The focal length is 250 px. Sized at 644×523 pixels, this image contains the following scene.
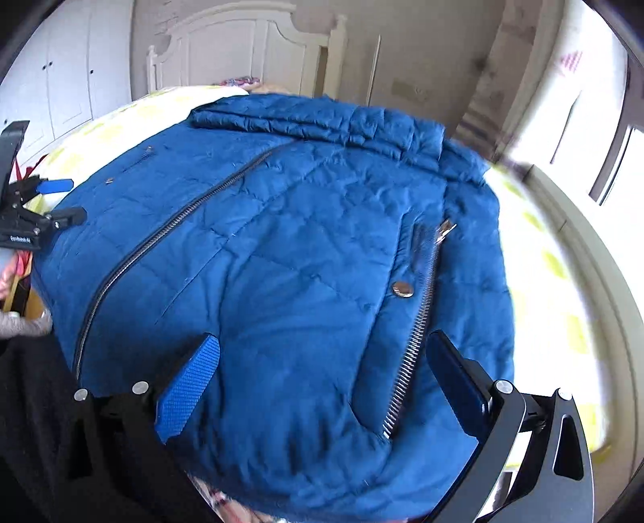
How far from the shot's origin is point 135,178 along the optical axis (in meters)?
0.201

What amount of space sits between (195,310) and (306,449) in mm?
84

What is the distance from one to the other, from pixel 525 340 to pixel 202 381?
0.233 meters

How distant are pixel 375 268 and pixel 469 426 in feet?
0.350

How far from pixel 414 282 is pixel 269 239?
96 mm

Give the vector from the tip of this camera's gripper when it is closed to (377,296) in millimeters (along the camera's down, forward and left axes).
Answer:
(-20, 9, -29)

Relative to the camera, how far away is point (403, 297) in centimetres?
14.0

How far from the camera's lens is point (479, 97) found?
63.1 cm

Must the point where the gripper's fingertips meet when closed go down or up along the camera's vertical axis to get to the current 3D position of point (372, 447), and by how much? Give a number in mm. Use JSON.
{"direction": "down", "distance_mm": 43}

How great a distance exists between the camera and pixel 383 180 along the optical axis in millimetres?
231

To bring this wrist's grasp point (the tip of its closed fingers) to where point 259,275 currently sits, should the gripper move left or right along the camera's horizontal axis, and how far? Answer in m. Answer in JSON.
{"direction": "left", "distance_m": 0.036}

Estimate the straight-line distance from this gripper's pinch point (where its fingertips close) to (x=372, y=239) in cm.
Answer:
7.6

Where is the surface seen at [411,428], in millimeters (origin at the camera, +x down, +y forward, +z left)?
(75, 92, -40)

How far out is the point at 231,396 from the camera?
9.3cm

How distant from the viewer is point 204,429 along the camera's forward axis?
8.2cm

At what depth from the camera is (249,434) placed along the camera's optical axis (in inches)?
3.31

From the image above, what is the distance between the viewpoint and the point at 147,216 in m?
0.159

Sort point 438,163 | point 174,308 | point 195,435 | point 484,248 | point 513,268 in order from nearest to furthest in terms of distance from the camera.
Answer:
point 195,435 < point 174,308 < point 484,248 < point 513,268 < point 438,163

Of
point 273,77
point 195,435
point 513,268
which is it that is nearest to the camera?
point 195,435

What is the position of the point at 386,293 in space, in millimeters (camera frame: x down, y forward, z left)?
(15, 141, -36)

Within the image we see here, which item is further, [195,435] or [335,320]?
[335,320]

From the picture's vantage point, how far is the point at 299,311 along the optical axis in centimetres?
12.1

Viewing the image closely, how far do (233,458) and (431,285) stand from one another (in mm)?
149

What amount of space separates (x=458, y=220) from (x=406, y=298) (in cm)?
11.6

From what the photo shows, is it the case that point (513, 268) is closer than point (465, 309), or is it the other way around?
point (465, 309)

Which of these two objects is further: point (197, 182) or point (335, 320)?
point (197, 182)

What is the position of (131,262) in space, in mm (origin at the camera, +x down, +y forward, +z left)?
(-2, 124, 123)
